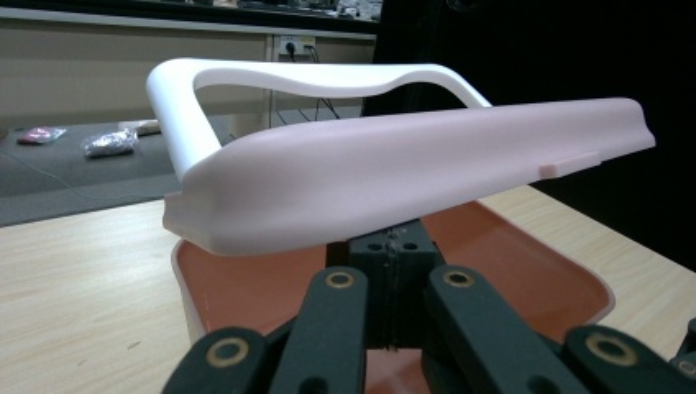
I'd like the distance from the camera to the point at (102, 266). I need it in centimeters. 33.8
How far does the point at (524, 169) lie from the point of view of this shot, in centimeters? 13.2
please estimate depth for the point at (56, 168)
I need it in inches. 64.8
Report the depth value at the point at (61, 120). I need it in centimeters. 130.2
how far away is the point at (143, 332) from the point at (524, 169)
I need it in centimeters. 30.2
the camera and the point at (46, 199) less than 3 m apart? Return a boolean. True
